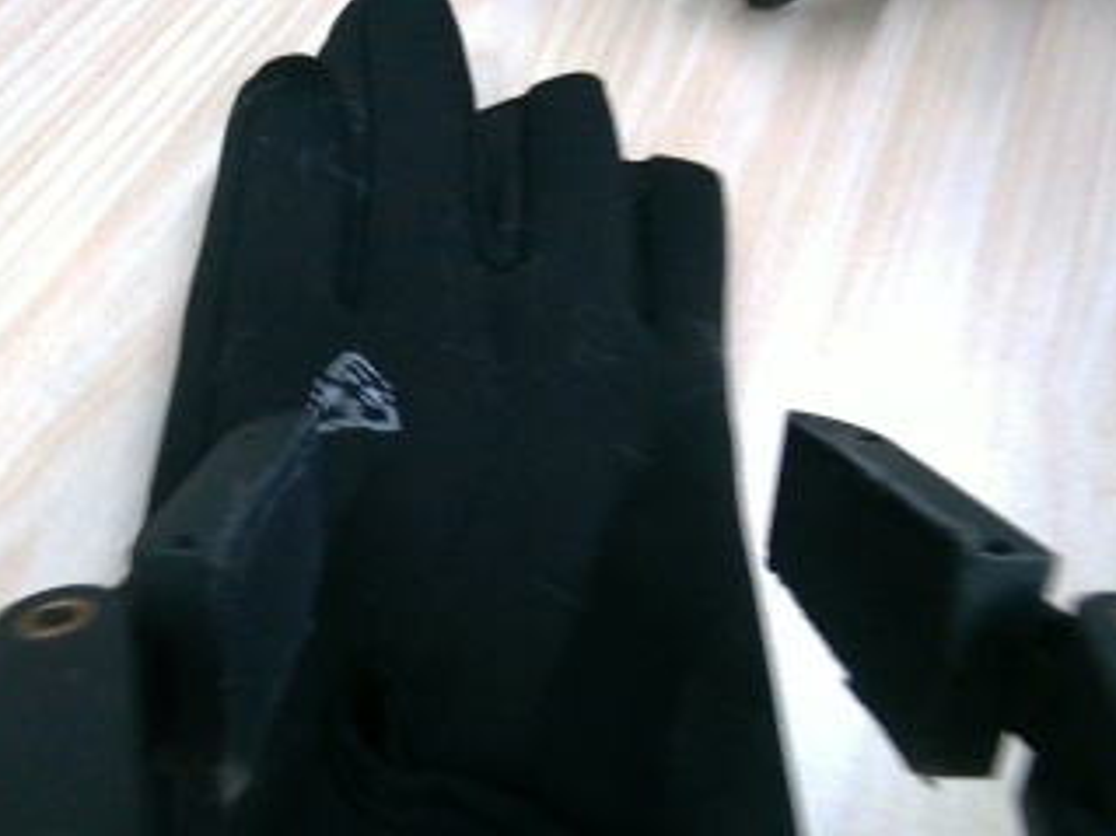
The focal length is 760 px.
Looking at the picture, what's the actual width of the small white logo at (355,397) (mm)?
15 mm, roughly.
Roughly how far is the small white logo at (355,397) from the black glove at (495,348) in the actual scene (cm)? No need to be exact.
About 3 cm, straight-line.
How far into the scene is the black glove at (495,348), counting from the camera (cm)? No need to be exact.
That's 16 cm.
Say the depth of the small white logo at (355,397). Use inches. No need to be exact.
Approximately 6 in.
